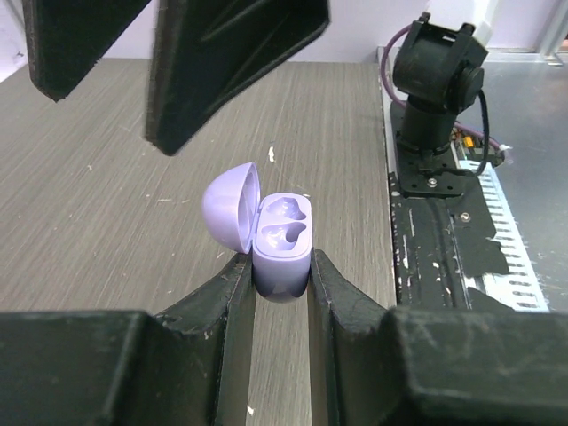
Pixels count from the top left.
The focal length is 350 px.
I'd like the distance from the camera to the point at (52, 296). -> Somewhere near 34 centimeters.
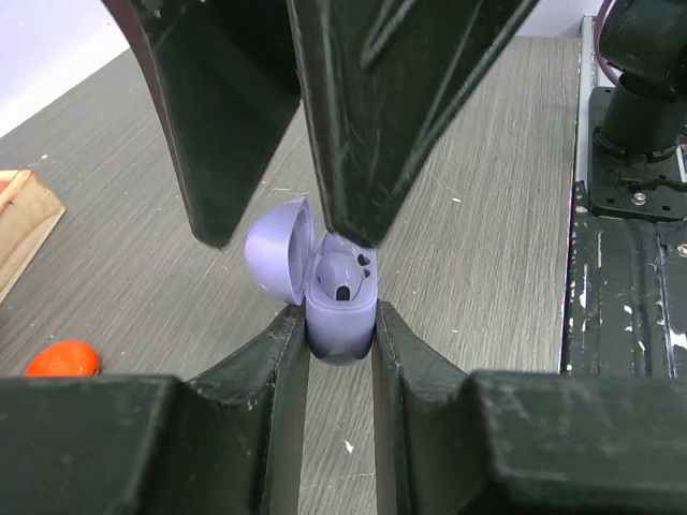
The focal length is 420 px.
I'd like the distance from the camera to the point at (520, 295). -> Somewhere near 31 centimeters.
